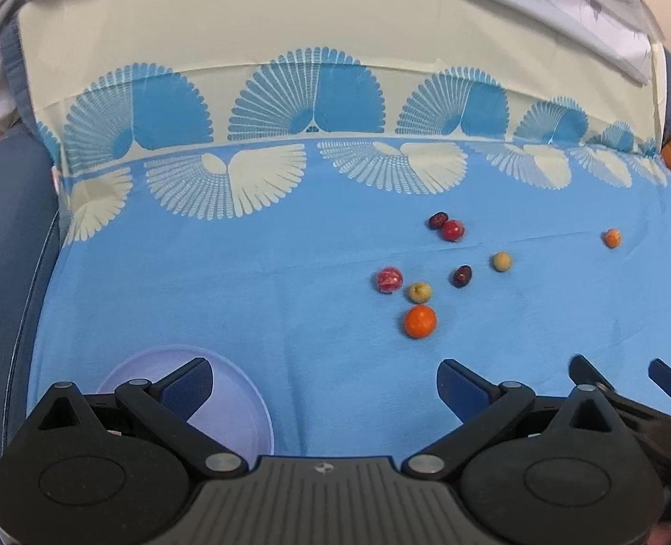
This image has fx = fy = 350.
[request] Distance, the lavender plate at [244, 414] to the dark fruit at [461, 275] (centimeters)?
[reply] about 30.6 cm
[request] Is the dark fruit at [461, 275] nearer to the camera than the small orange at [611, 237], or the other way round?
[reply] the dark fruit
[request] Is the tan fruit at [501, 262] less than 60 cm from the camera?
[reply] yes
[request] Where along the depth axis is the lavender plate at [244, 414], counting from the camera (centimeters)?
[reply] about 31.0 cm
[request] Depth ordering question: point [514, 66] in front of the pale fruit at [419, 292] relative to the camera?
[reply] no
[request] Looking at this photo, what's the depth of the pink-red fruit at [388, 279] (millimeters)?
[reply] about 405 mm
